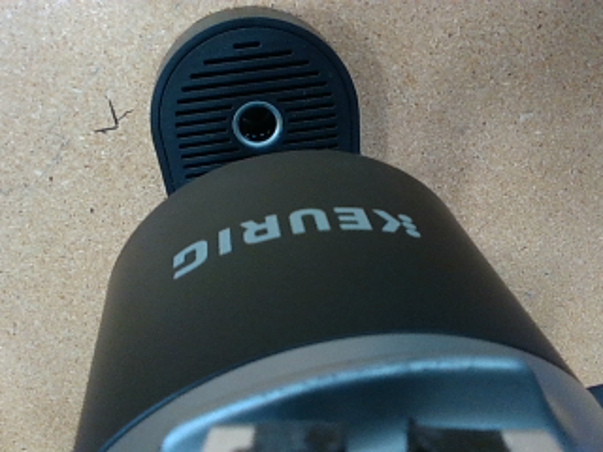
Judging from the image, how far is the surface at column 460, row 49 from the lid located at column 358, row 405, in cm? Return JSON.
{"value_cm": 30.9}

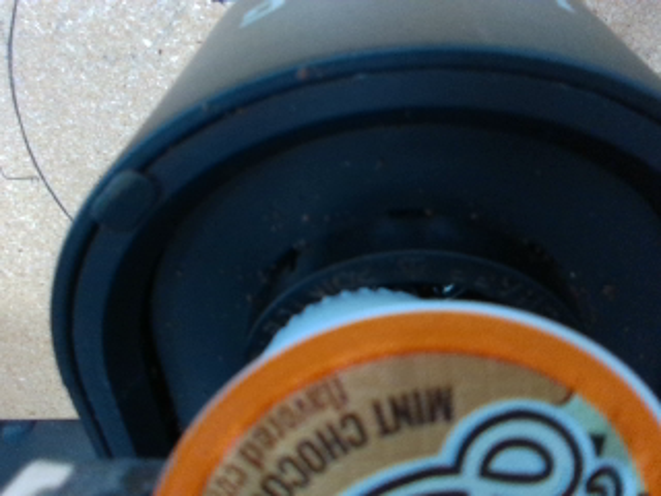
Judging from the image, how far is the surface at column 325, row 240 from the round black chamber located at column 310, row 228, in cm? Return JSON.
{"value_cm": 0.3}

